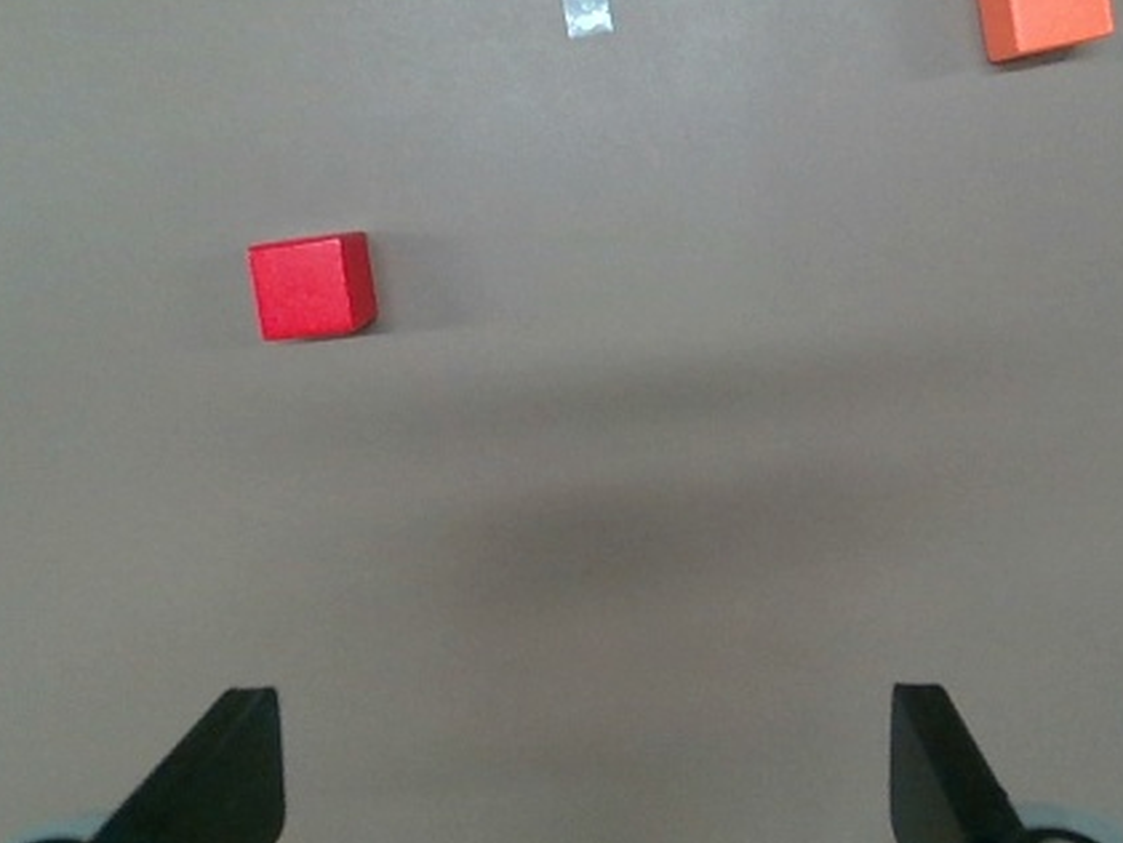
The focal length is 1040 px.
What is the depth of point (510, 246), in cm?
57.4
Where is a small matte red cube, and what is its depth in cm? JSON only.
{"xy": [316, 278], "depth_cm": 52.5}
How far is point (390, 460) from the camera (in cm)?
59.0
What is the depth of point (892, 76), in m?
0.562
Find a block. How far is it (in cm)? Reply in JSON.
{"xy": [1046, 1], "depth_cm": 51.2}
